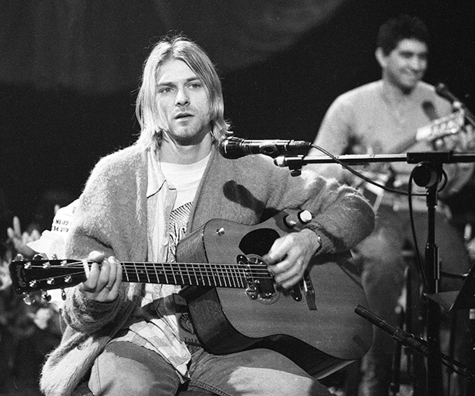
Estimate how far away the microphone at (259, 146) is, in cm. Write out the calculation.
Opposite edges: (219, 147), (311, 147)
Actual span parallel to the image plane: about 29.2 cm
Span in pixels = 311 - 219 = 92 px
Focal length: about 1340 px
Distance = focal length * actual span / span in pixels = 1340 * 29.2 / 92 = 425.3 cm
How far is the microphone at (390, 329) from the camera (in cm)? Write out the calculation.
Opposite edges: (354, 310), (427, 350)
Actual span parallel to the image plane: about 25.7 cm
Span in pixels = sqrt((427 - 354)^2 + (350 - 310)^2) = 83 px
Distance = focal length * actual span / span in pixels = 1340 * 25.7 / 83 = 414.9 cm
